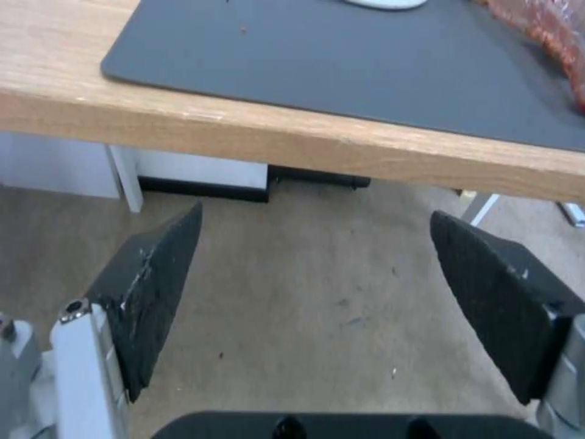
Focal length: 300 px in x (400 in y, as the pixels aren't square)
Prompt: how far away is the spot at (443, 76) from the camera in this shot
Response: It's about 9.9 in away.

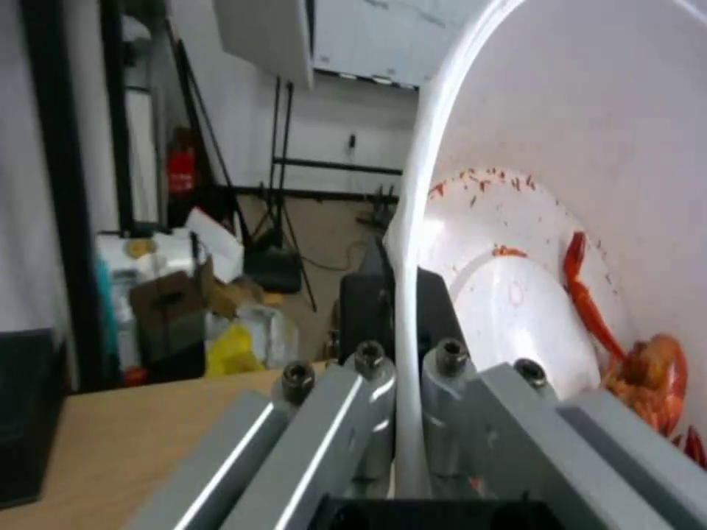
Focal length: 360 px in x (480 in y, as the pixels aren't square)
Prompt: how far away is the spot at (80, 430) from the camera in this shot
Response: It's about 18.7 in away.

